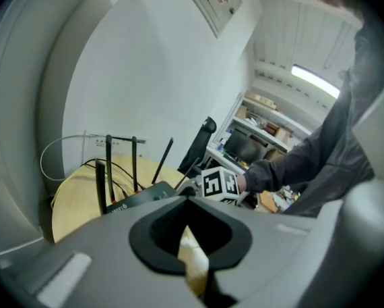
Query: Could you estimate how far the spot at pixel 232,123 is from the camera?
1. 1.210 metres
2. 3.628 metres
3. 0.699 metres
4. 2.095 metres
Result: 4
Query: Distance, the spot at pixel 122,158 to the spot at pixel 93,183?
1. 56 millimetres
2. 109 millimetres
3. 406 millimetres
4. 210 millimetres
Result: 4
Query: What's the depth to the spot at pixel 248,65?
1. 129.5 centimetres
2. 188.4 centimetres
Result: 1
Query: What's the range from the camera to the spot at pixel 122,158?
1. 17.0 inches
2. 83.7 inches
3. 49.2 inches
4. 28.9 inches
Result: 1
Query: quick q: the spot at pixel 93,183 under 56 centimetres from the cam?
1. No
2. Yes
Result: 2
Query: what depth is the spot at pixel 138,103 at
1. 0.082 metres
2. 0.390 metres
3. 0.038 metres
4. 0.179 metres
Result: 2
